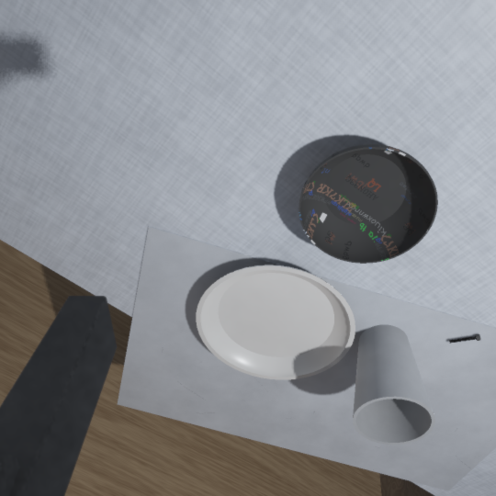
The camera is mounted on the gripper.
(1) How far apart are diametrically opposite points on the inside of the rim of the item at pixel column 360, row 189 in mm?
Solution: 101
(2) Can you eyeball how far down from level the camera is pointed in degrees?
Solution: 53
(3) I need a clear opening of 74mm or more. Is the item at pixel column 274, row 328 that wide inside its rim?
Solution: Yes.
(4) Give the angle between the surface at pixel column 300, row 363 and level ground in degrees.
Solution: 39
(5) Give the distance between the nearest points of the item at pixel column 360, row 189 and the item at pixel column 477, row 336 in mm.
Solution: 141
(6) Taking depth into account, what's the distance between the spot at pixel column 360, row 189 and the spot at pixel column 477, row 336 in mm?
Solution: 201
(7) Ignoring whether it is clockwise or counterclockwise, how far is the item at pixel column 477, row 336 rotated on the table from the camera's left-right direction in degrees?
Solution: 21
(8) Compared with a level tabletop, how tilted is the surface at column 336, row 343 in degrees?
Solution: 42
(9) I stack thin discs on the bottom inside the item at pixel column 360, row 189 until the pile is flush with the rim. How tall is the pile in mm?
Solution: 28
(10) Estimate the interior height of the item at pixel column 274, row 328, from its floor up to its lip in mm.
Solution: 14
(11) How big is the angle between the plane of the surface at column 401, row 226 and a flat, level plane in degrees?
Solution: 49
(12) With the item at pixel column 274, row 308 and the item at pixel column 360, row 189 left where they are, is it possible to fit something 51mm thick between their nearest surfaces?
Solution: No.
